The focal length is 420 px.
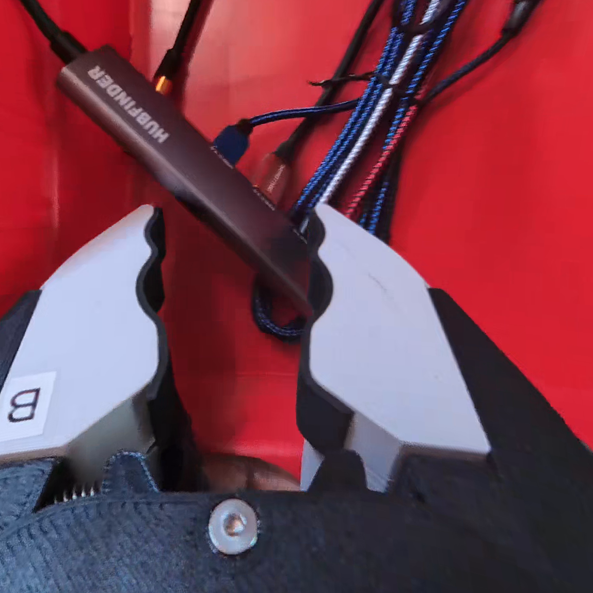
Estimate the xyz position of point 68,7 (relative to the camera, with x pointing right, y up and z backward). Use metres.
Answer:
(-0.069, 0.088, -0.106)

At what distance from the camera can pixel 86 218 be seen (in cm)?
12.7

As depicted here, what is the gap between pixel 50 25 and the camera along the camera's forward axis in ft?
0.299

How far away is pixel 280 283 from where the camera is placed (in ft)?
0.417

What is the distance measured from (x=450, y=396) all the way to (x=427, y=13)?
4.91 inches

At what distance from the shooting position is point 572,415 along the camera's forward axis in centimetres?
16.2

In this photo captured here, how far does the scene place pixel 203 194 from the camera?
0.112 meters

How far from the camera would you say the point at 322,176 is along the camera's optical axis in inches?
5.81

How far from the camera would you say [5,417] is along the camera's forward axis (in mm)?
65

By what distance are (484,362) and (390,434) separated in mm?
27

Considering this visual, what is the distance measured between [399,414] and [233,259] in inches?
4.11

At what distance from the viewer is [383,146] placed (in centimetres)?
14.8

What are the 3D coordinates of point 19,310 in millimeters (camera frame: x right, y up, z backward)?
(-62, -3, -85)
